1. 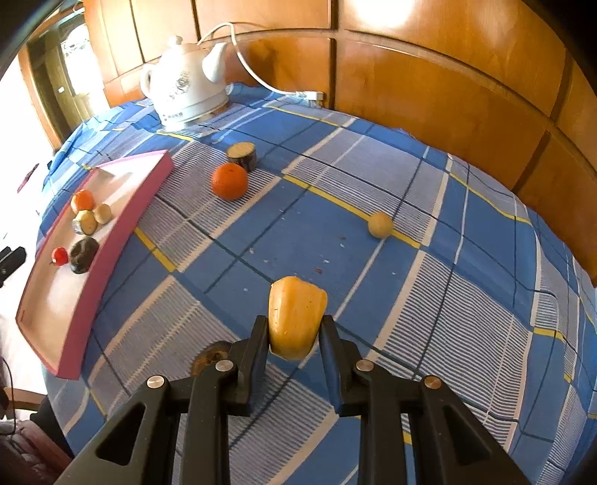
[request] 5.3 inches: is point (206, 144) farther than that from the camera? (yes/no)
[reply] yes
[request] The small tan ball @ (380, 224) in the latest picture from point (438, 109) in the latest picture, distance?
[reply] About 10.6 inches apart.
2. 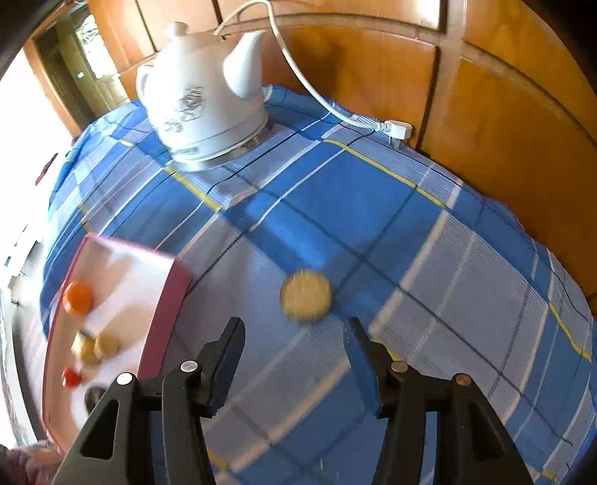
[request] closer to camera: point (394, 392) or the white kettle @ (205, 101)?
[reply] Closer: point (394, 392)
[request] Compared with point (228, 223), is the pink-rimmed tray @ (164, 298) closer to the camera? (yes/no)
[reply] yes
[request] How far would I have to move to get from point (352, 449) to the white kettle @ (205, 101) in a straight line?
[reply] Somewhere around 13.3 inches.
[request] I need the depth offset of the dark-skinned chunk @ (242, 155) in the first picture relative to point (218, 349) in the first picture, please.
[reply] The gap is 3.9 inches.
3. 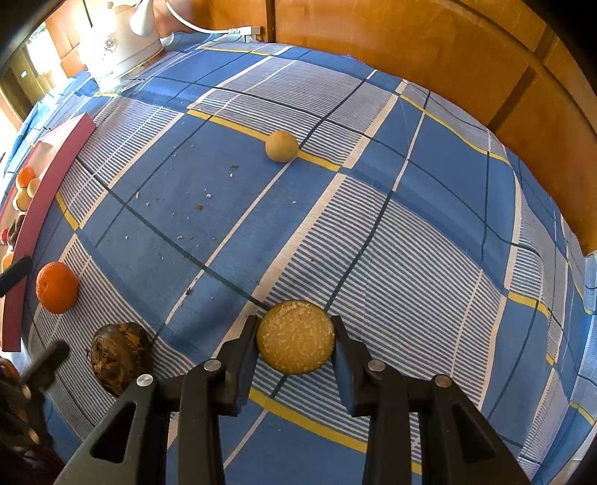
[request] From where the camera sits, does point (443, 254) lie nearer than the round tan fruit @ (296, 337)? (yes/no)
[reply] no
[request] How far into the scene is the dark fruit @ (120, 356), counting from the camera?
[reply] Looks like 3.5 inches.
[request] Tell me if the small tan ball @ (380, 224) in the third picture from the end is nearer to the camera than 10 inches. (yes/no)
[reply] yes
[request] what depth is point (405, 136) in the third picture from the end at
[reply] 11.6 inches from the camera.
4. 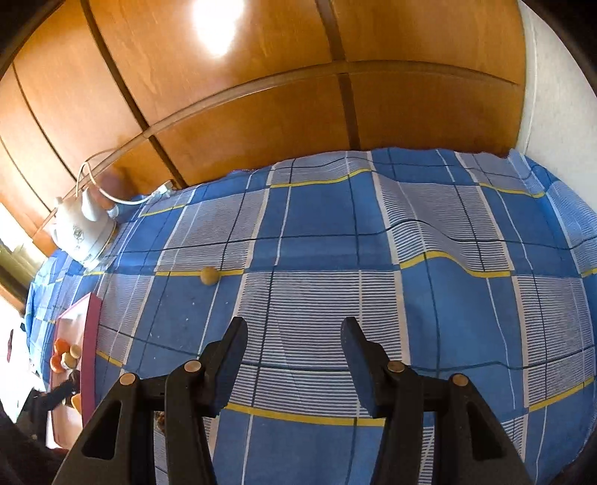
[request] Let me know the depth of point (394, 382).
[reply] Looks like 2.6 inches.
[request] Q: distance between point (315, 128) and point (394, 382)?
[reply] My estimate is 15.5 inches.
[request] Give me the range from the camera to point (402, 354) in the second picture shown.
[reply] 5.8 inches.
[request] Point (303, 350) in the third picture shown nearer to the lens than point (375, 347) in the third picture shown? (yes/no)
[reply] yes
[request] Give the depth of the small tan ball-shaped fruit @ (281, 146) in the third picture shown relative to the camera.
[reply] Maybe 5.7 inches.
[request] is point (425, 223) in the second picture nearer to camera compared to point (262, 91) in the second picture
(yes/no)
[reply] yes
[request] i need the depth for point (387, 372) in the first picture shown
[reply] Approximately 2.8 inches.
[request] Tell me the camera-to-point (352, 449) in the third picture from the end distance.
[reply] 4.8 inches.
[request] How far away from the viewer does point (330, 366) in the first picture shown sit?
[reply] Maybe 3.2 inches.
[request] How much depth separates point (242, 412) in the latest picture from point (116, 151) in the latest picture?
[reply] It's 7.9 inches farther away.
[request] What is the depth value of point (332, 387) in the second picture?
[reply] 5.7 inches from the camera.
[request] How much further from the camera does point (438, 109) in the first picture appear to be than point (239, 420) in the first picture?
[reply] That's about 5.0 inches.
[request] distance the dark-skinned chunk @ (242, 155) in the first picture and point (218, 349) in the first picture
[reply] Around 7.9 inches.
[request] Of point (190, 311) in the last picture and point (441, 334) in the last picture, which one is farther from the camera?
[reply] Point (190, 311) in the last picture is deeper.
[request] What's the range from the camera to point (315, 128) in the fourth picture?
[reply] Its depth is about 13.8 inches.
